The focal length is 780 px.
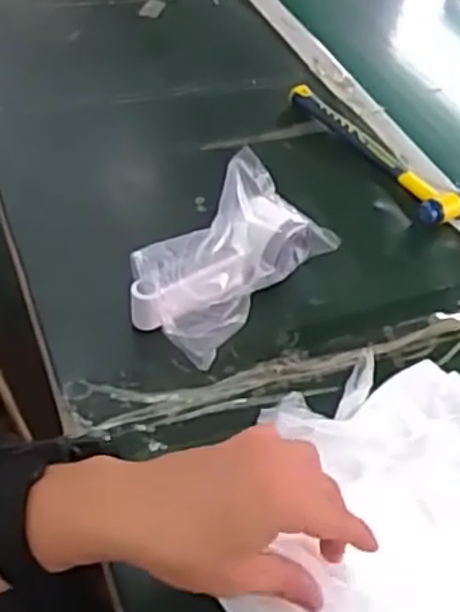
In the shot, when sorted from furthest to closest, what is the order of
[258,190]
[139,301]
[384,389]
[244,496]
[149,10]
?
[149,10], [258,190], [139,301], [384,389], [244,496]

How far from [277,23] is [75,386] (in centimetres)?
66.3

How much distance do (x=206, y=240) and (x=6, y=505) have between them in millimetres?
293

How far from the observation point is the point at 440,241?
0.732 meters

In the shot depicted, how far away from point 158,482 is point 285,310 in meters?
0.286

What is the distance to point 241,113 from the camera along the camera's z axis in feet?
2.793

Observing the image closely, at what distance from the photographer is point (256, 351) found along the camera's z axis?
24.43 inches

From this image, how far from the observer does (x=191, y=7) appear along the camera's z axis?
40.02 inches

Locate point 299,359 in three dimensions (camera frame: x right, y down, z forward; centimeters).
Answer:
(5.4, 4.2, 61.2)

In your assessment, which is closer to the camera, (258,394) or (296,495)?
(296,495)

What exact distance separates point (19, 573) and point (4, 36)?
733 millimetres

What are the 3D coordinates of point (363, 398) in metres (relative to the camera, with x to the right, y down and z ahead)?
(0.091, 0.063, 0.532)

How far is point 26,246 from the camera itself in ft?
2.288

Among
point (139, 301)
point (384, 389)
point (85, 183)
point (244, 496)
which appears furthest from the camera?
point (85, 183)

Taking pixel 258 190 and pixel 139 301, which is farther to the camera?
pixel 258 190

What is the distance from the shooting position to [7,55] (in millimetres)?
901

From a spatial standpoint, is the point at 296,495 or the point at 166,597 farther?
the point at 166,597

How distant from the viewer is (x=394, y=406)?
0.536 metres

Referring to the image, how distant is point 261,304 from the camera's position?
0.658 m

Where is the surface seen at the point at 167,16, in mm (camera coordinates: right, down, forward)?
(-83, -382, 1004)

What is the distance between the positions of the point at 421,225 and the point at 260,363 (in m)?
0.243

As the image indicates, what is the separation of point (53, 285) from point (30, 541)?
1.031 ft

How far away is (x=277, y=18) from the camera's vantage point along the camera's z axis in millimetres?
1043
